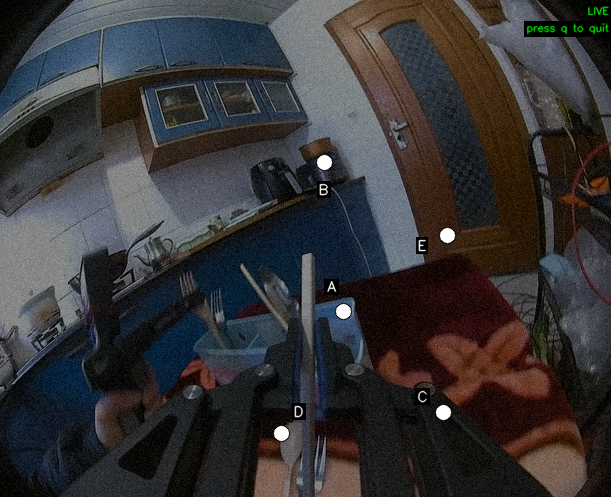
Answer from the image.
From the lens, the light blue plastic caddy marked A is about 23.1 centimetres away.
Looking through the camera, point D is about 21.5 centimetres away.
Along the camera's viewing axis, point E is 119.8 centimetres out.
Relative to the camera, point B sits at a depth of 135.4 centimetres.
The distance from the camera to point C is 5.2 centimetres.
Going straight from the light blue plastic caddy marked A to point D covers 15.9 centimetres.
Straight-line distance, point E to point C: 141.3 centimetres.
